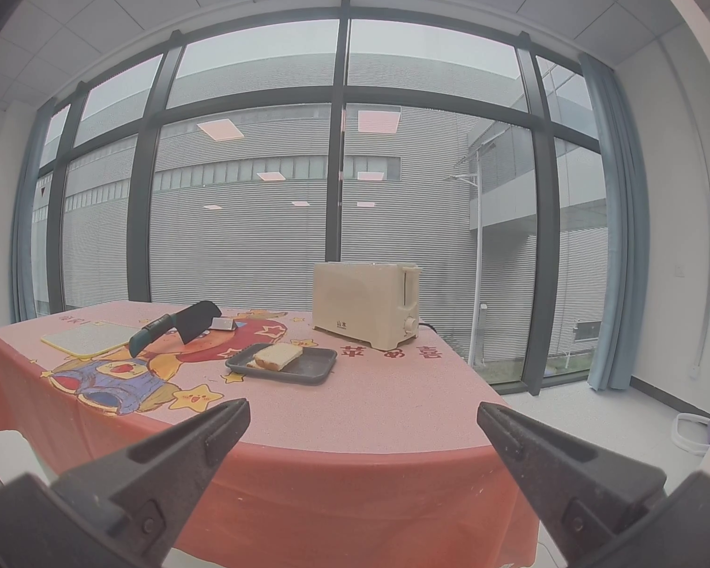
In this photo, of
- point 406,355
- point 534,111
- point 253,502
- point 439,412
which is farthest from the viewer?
point 534,111

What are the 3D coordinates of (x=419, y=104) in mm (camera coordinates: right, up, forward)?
(400, 1145, 1316)

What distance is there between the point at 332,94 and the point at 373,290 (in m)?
1.479

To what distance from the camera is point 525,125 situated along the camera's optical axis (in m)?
1.332

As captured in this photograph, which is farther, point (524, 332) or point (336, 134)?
point (524, 332)

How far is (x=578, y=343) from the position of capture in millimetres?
1524

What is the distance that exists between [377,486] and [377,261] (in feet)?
4.398

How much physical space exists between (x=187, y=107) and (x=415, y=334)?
210.0cm

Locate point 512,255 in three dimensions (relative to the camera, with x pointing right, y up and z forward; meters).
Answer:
(1.056, 0.191, 1.461)

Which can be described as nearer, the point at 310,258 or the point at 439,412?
the point at 439,412

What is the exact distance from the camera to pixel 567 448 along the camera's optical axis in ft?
0.162

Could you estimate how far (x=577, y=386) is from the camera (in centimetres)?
143.8

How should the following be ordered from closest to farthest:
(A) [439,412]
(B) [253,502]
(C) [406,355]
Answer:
(B) [253,502]
(A) [439,412]
(C) [406,355]

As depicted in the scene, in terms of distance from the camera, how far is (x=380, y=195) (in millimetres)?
1434

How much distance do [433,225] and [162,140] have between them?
212.3cm

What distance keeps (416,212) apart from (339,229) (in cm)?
48.4

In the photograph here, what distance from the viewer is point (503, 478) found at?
0.178 meters

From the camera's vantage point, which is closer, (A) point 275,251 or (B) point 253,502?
(B) point 253,502

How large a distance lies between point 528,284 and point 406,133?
1.308 metres

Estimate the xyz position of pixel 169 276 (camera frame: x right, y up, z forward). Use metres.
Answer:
(-1.371, 0.054, 1.565)

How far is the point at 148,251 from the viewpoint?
60.40 inches

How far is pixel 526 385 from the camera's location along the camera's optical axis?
1.500m

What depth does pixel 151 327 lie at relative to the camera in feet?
1.130
